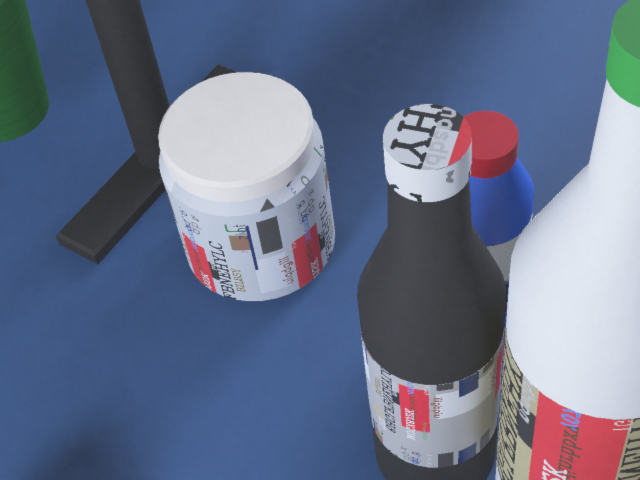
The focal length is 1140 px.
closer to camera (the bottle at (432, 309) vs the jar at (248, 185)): the bottle
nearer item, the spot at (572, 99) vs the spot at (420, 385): the spot at (420, 385)
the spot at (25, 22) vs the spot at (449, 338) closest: the spot at (449, 338)
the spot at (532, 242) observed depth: 39 centimetres
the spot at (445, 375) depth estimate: 46 centimetres
